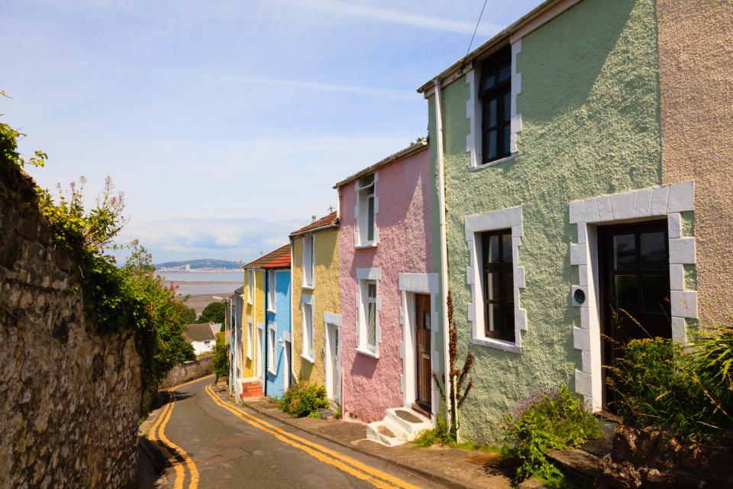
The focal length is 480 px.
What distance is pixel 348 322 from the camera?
1346 centimetres

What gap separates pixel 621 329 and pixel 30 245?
20.9 ft

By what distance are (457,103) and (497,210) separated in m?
2.21

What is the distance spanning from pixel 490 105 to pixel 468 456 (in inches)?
221

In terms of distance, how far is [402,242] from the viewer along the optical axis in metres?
10.5

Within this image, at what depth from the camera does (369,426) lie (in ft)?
32.3

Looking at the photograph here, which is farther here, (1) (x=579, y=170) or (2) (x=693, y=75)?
(1) (x=579, y=170)

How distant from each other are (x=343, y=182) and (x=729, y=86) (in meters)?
9.76

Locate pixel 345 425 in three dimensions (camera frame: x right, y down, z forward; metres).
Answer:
(-0.52, 4.51, 12.05)

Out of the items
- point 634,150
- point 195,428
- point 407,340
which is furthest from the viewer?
point 195,428

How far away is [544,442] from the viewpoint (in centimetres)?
570

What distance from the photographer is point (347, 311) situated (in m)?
13.6

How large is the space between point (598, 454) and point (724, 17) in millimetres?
4687

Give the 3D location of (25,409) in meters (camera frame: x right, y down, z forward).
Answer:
(-2.90, 1.40, 4.11)

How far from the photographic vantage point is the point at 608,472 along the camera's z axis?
4.40 metres

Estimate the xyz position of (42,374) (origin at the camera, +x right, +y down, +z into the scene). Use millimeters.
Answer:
(-2951, 1178, 4398)

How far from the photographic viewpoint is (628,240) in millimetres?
5902

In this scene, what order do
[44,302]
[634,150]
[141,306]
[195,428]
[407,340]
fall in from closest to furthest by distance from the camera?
[44,302] → [634,150] → [141,306] → [407,340] → [195,428]

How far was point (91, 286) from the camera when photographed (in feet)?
18.7

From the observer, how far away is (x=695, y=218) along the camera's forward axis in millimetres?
4895

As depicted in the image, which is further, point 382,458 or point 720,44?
point 382,458

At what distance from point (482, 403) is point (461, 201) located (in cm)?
338

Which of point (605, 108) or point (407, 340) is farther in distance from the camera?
point (407, 340)
